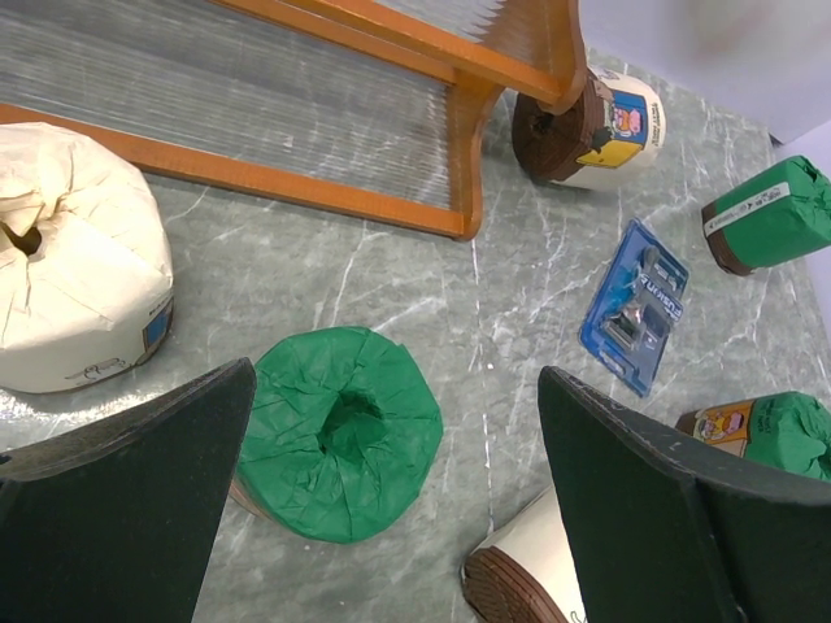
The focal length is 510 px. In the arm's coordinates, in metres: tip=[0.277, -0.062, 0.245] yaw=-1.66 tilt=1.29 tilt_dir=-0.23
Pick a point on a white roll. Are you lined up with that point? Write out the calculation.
White roll: at (85, 301)
Going straight down, the gripper lands at: (292, 431)
Gap right in the picture: about -0.101 m
Gap up in the picture: about 0.049 m
Picture right, in the arm's axes = (cos(yaw), sin(yaw)) = (cos(-1.66), sin(-1.66)) = (-0.089, -0.996)
Picture up, in the arm's axes = (-sin(yaw), cos(yaw)) = (0.996, -0.089)
Move = gap right * picture right + gap up * picture up = -0.101 * (-0.089, -0.996) + 0.049 * (0.996, -0.089) = (0.058, 0.096) m
New position = tip + move = (0.277, -0.062) + (0.058, 0.096) = (0.335, 0.034) m
Distance to move = sqrt(0.058^2 + 0.096^2) = 0.112 m
Lined up (within 0.02 m)? 0.112 >= 0.02, so no
